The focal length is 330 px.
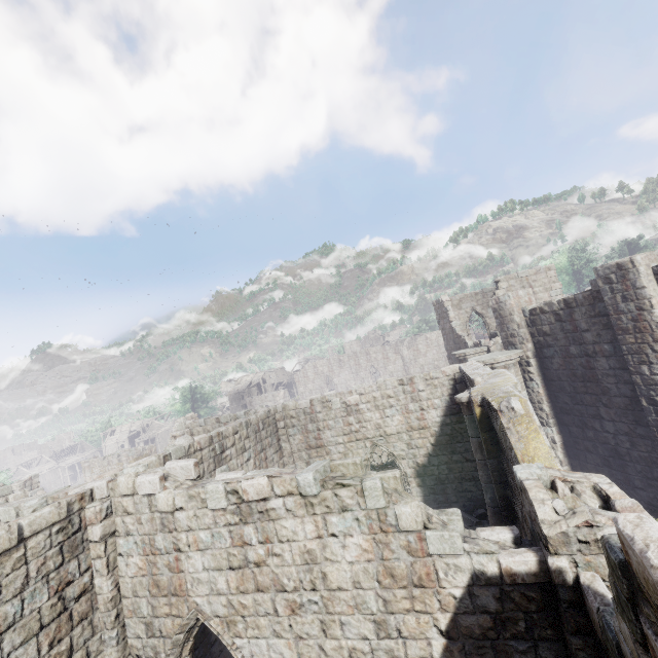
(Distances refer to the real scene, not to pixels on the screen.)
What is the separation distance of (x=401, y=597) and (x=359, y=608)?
0.79 meters

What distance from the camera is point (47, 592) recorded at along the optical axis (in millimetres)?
6266

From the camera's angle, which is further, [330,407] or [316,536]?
[330,407]

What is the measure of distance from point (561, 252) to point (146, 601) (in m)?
66.2

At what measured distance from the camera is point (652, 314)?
383 inches

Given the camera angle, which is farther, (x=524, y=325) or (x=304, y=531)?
(x=524, y=325)

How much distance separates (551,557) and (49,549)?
29.0 ft

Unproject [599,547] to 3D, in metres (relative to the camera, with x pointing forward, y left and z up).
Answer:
(4.38, -3.61, -2.91)

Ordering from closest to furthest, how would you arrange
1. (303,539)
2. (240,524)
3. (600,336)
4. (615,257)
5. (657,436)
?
(303,539) < (240,524) < (657,436) < (600,336) < (615,257)

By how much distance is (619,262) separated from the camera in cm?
1025

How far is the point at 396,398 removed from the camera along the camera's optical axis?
587 inches

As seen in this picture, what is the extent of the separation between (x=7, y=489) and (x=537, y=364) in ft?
75.7

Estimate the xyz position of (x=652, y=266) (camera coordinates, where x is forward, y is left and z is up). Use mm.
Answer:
(9820, -9652, 1857)

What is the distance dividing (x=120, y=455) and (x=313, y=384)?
32.0m

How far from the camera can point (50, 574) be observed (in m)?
6.38

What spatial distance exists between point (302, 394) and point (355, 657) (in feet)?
177

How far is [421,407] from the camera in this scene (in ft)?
47.9

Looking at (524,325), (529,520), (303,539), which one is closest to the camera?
(529,520)

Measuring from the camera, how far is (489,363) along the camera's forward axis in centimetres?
1411

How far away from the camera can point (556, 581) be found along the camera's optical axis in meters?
4.49

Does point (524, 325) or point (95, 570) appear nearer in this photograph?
point (95, 570)

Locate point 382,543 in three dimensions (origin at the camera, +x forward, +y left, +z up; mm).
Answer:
(5609, -920, -3655)

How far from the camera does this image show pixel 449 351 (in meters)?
25.9
